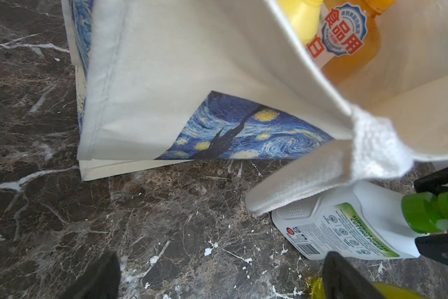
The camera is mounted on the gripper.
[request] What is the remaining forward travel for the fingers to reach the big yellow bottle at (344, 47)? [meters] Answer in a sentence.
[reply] For the fingertips to be even with the big yellow bottle at (344, 47), the arm must advance 0.215 m.
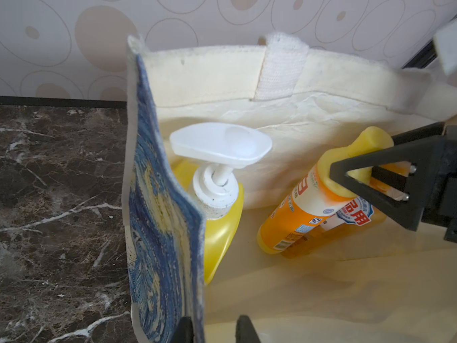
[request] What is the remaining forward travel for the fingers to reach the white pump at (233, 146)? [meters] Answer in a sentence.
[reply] For the fingertips to be even with the white pump at (233, 146), the arm must advance 0.056 m.
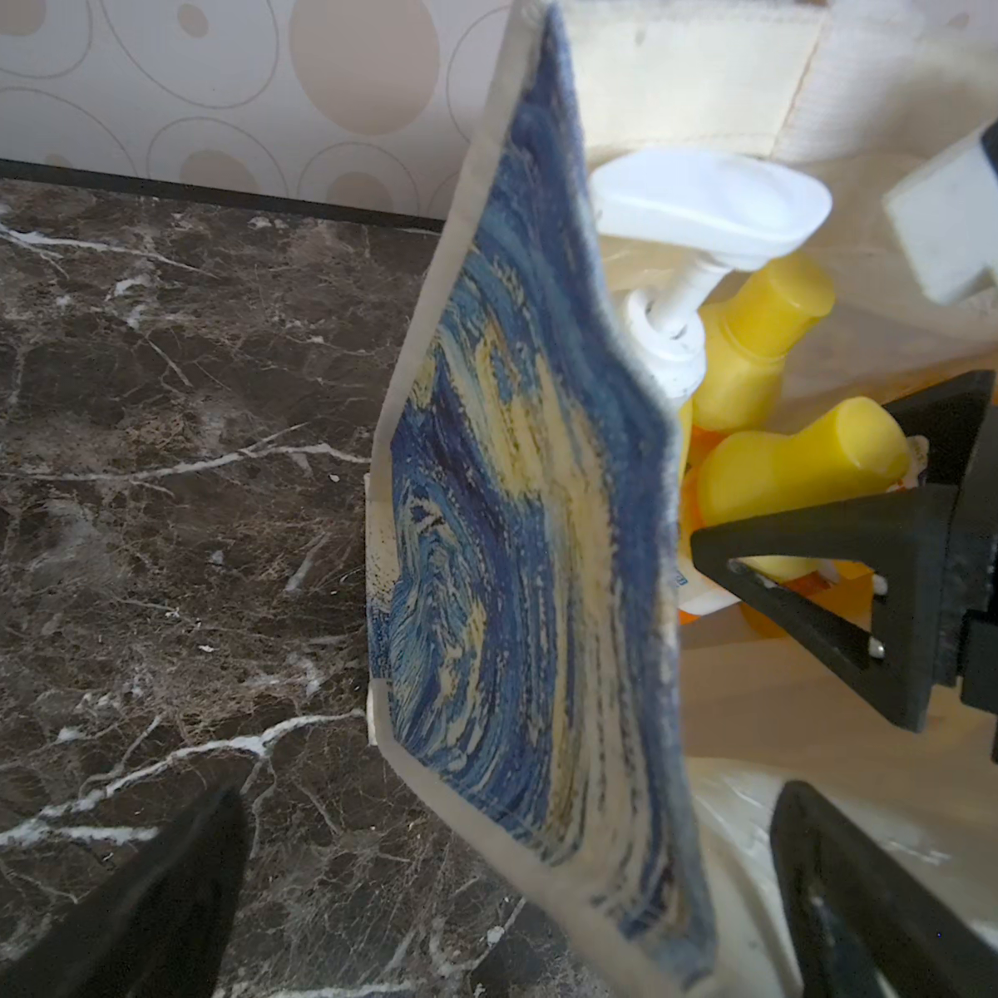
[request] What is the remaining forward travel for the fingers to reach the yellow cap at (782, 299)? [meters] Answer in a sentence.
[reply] For the fingertips to be even with the yellow cap at (782, 299), the arm must advance 0.130 m.
